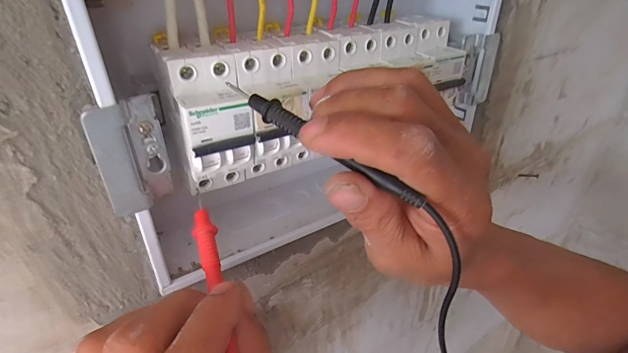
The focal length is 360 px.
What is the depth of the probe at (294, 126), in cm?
16.7
